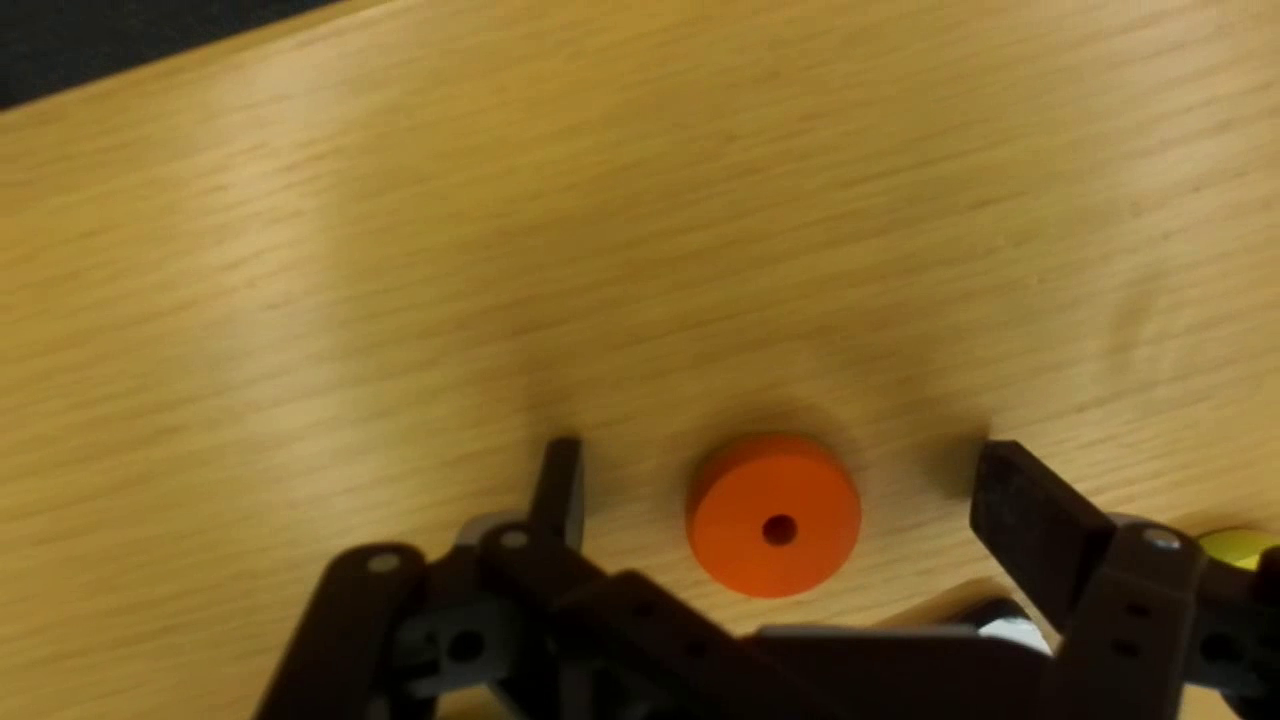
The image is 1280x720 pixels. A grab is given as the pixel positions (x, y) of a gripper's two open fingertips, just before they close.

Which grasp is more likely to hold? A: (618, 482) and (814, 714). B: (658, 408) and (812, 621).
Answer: B

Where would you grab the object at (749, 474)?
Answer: [[642, 549], [898, 459]]

